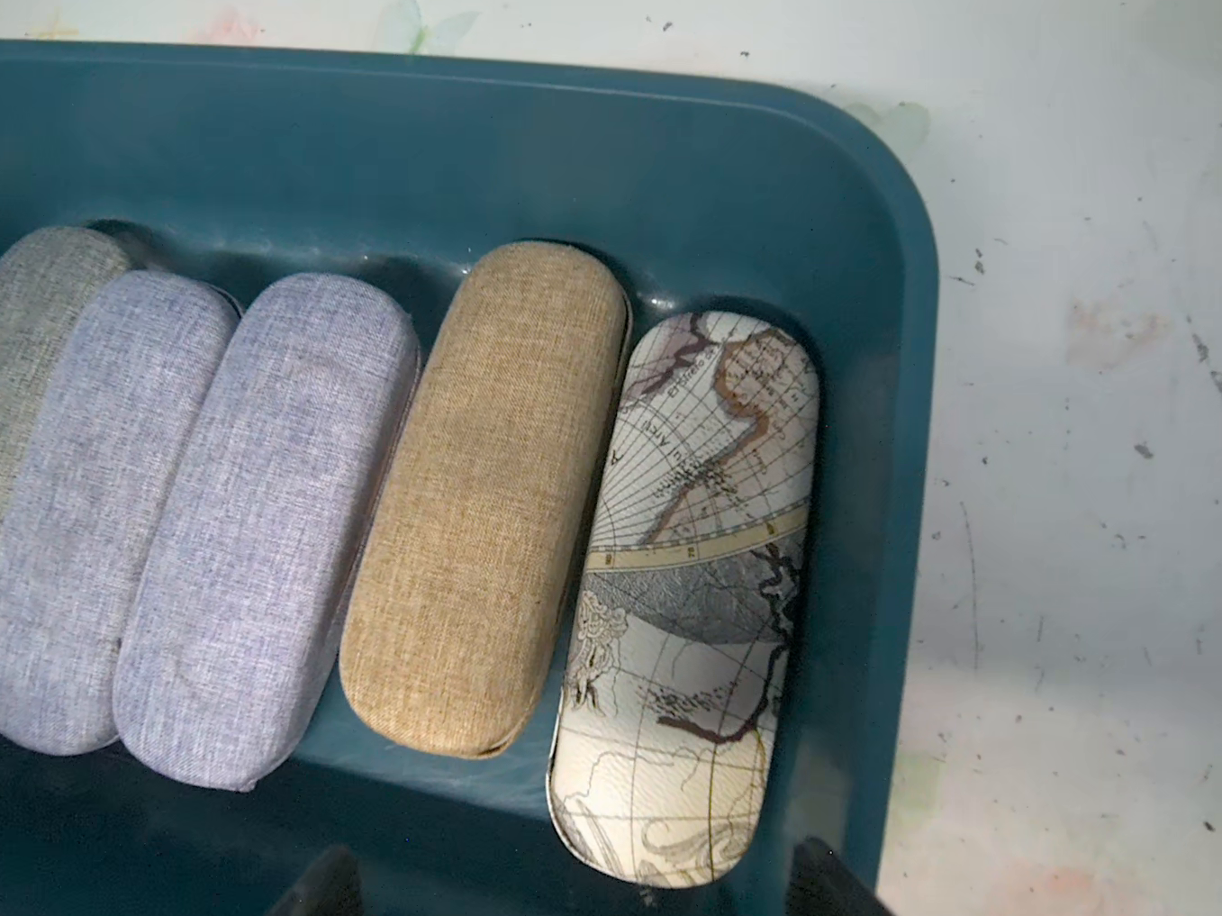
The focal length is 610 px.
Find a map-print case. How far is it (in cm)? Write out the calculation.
Pixel: (687, 599)
Endpoints: (582, 579), (797, 618)
Size in pixels = √((797 - 582)² + (618 - 579)²) = 219 px
True size ≈ 6.1 cm
Depth = focal length × true size / size in pixels = 610 × 6.1 / 219 = 17.0 cm
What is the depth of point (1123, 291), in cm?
20.5
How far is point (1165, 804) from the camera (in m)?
0.177
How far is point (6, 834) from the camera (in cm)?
19.7
